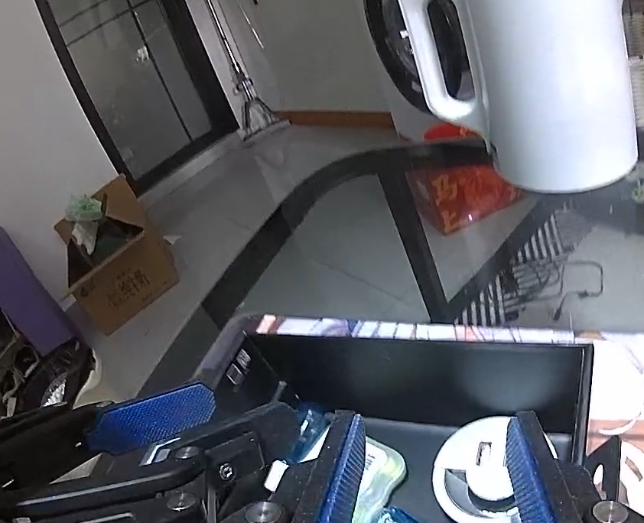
**Question:** I need to know if the spot at <336, 490> is closer than 0.03 m to the camera. Answer yes or no.
**Answer:** No.

**Question:** From where this photo was taken, how far away is the spot at <522, 79>? I need it in m. Answer in a sentence.
**Answer:** The distance between the lens and the spot at <522, 79> is 0.332 m.

**Question:** The spot at <92, 277> is how far from the camera? I need it in m. Answer in a sentence.
**Answer:** In this image, the depth of the spot at <92, 277> is roughly 1.358 m.

**Question:** Determine whether the spot at <496, 21> is located at a distance greater than 0.2 m from the camera. Answer yes or no.
**Answer:** Yes.

**Question:** Which is at a greater distance from the camera, the spot at <160, 348> or the spot at <233, 169>? Answer in a sentence.
**Answer:** Comparing how far the spot at <160, 348> and the spot at <233, 169> are from the camera, the farther is the spot at <233, 169>.

